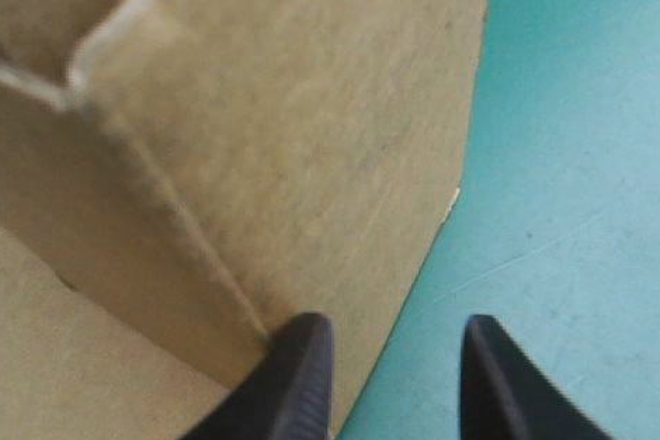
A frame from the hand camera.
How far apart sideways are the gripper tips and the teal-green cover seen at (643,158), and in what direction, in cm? Relative to the jaws, the side-to-side position of the teal-green cover seen at (643,158) is 9.1 cm right.
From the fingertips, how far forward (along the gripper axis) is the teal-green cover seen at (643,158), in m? The forward offset of the teal-green cover seen at (643,158) from the gripper's fingertips along the gripper's axis is 0.135 m.
